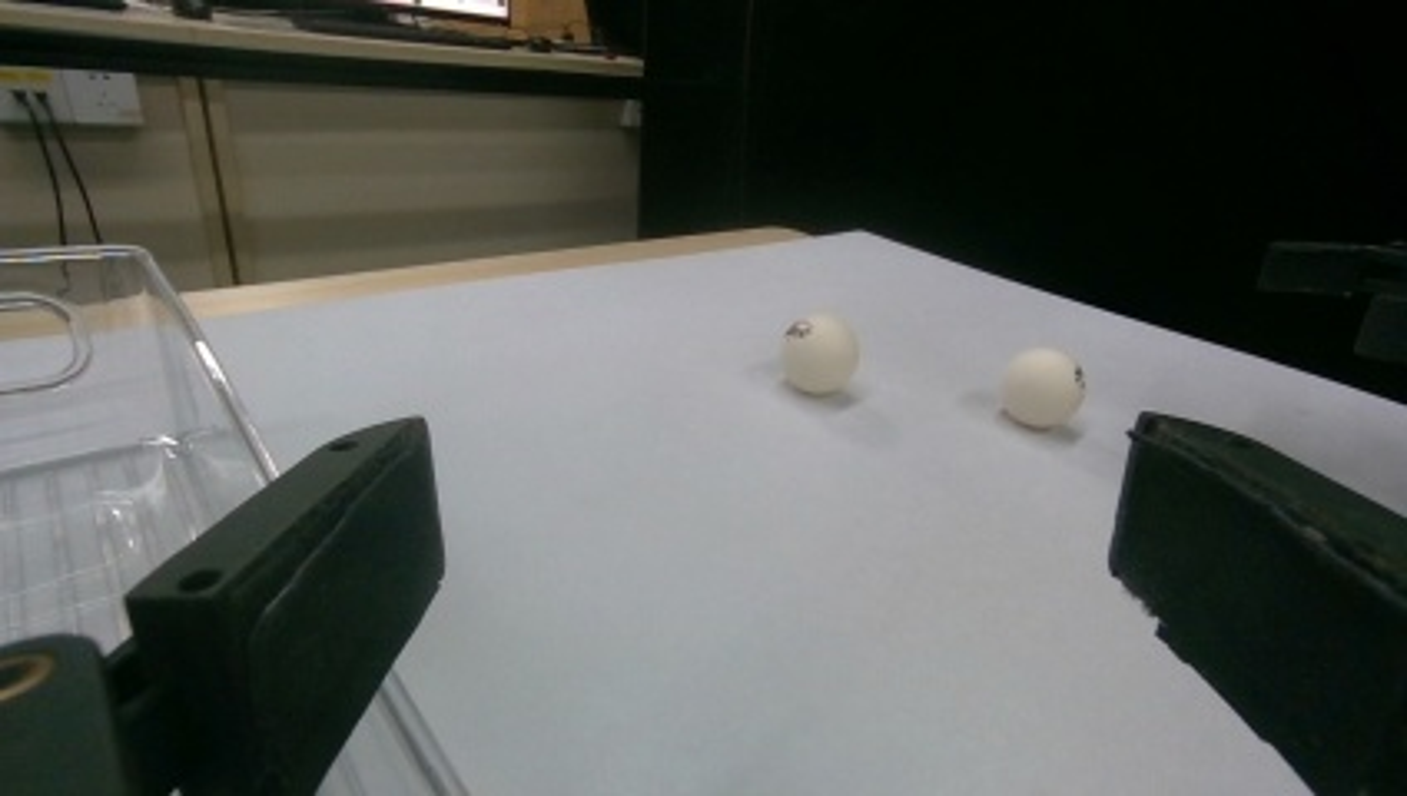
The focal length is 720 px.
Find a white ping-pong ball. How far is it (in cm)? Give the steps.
Position in the image: (1043, 383)
Endpoints: (1043, 349), (1043, 426)
Size in pixels = 426 − 349 = 77 px
Real size ≈ 3.7 cm
Distance from the camera = focal length × real size ÷ size in pixels = 720 × 3.7 ÷ 77 = 34.6 cm
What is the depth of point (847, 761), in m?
0.18
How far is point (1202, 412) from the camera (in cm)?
41.3
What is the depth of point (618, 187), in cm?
185.4
